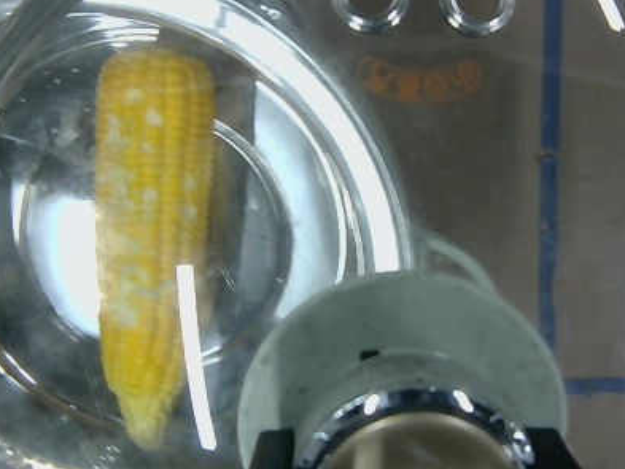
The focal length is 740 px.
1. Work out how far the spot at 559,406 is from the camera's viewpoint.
Roughly 0.154 metres from the viewpoint.
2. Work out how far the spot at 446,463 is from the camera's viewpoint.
Roughly 0.133 metres from the viewpoint.
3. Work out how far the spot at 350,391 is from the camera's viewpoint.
Roughly 0.143 metres from the viewpoint.
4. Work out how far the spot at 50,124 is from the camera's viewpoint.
Roughly 0.322 metres from the viewpoint.
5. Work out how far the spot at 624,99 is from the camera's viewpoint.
Roughly 0.384 metres from the viewpoint.
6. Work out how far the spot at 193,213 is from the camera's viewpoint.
Roughly 0.319 metres from the viewpoint.
